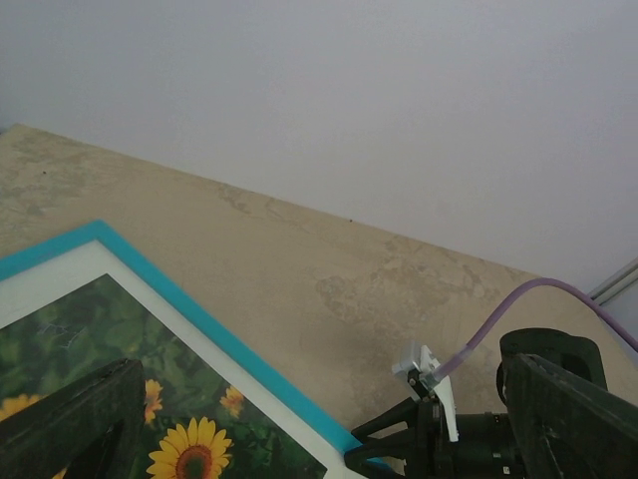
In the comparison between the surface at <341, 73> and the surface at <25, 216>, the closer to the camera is the surface at <25, 216>.
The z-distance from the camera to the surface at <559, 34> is 0.496m.
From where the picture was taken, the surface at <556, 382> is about 0.074m away.
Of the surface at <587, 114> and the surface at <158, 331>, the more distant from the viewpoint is the surface at <587, 114>.
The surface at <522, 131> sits 0.593m from the camera.
